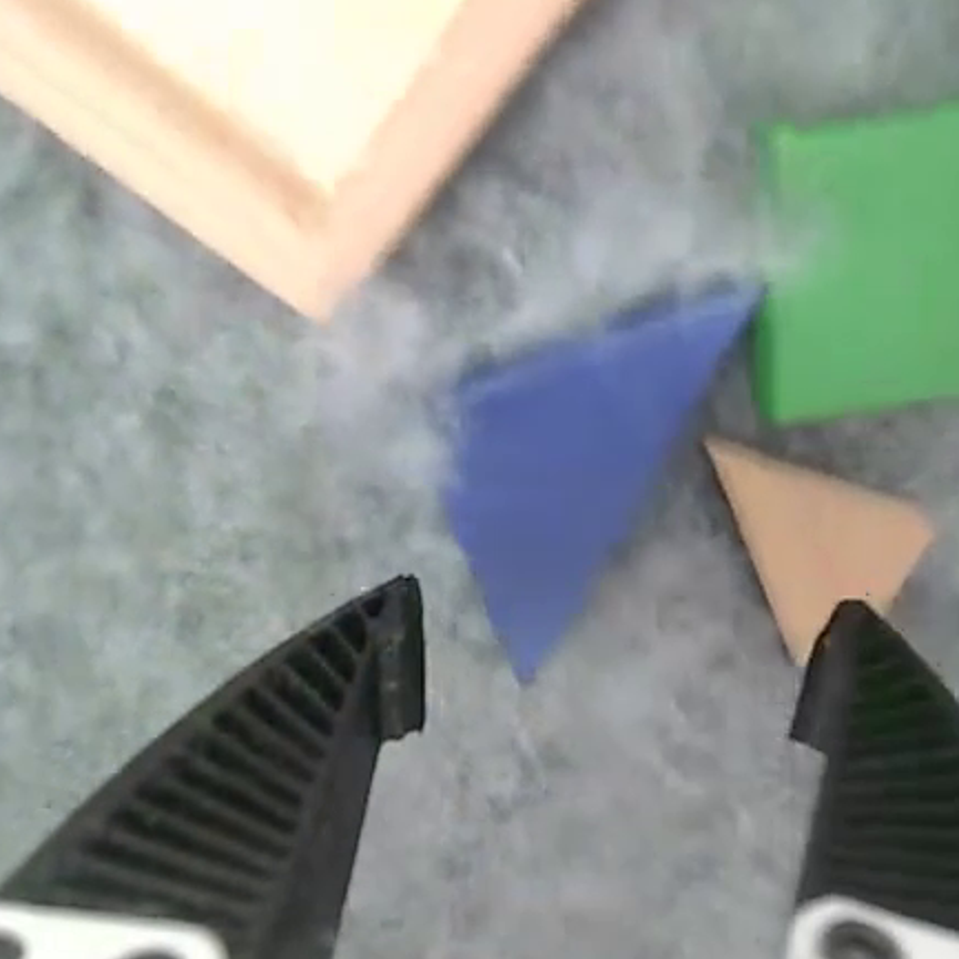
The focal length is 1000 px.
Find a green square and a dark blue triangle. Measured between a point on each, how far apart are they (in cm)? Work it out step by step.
Green square: at (911, 255), depth ≈ 12.1 cm
Dark blue triangle: at (574, 455), depth ≈ 13.3 cm
Difference in the image plane ≈ 4.6 cm
Depth difference = 13.3 - 12.1 = 1.2 cm
Total distance = √(difference in the image plane² + depth difference²) = √(4.6² + 1.2²) = 4.8 cm
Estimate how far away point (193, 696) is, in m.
0.158
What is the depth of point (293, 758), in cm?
9.4
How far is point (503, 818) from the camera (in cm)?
16.8
